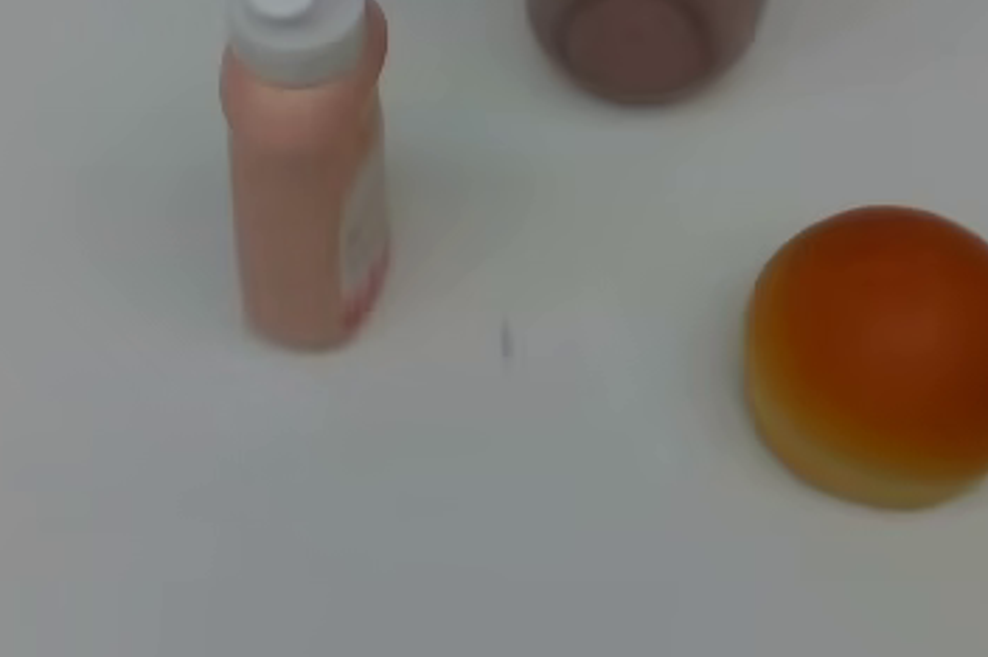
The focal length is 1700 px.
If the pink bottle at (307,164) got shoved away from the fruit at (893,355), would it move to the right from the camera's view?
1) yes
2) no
2)
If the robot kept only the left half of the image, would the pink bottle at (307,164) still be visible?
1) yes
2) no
1)
